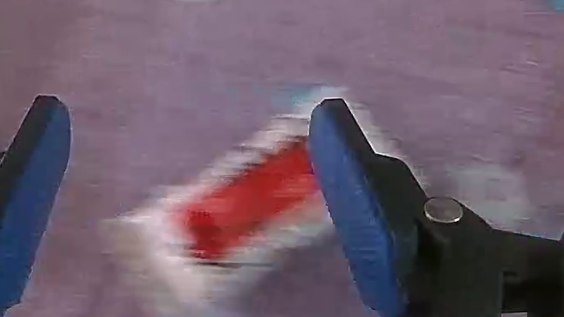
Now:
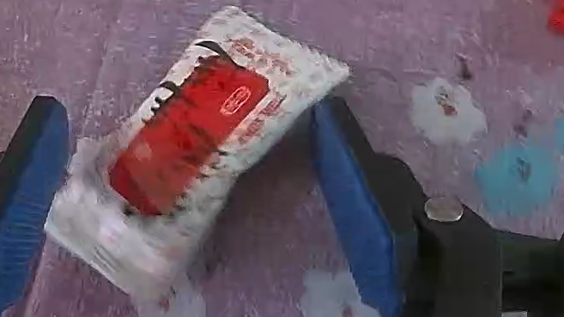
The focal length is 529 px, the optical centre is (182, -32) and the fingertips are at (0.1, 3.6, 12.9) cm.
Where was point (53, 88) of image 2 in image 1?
[138, 137]
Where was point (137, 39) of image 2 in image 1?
[218, 99]
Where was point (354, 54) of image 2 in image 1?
[417, 134]
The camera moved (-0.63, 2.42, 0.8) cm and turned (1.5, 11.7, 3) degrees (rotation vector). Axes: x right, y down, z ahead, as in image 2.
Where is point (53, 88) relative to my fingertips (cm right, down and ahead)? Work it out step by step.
Match in image 1: (138, 137)
Lens distortion: small
With the camera's turn undone = (138, 137) rotated by (-1.5, -11.7, -3) degrees = (35, 164)
Disparity in y = 164 − 88 = 76 px
Pixels from centre = 164 − (-32) = 196 px
Depth = (focal length × move down − pixels from centre × move ahead) / disparity = (529 × 2.42 − 196 × 0.8) / 76 = (1280.18 − 156.8) / 76 = 1123.38 / 76 = 14.8 cm
Right of the camera = (x − centre x) × depth / focal length = (53 − 182) × 14.8 / 529 = -3.6 cm
Down from the camera = (y − centre y) × depth / focal length = (88 − (-32)) × 14.8 / 529 = 3.4 cm
From the fingertips = (right, down, depth) − fingertips = (-3.6, 3.4, 14.8) − (0.1, 3.6, 12.9) = (-3.7, -0.2, 1.9) cm
Between the fingers? no
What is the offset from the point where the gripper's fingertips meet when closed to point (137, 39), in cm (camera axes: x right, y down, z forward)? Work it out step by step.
Match in image 1: (218, 99)
Lens distortion: small
With the camera's turn undone = (218, 99) rotated by (-1.5, -11.7, -3) degrees = (117, 115)
Disparity in y = 115 − 39 = 76 px
Pixels from centre = 115 − (-32) = 147 px
Depth = (focal length × move down − pixels from centre × move ahead) / disparity = (529 × 2.42 − 147 × 0.8) / 76 = (1280.18 − 117.6) / 76 = 1162.58 / 76 = 15.3 cm
Right of the camera = (x − centre x) × depth / focal length = (137 − 182) × 15.3 / 529 = -1.3 cm
Down from the camera = (y − centre y) × depth / focal length = (39 − (-32)) × 15.3 / 529 = 2.1 cm
From the fingertips = (right, down, depth) − fingertips = (-1.3, 2.1, 15.3) − (0.1, 3.6, 12.9) = (-1.4, -1.5, 2.4) cm
Between the fingers? no
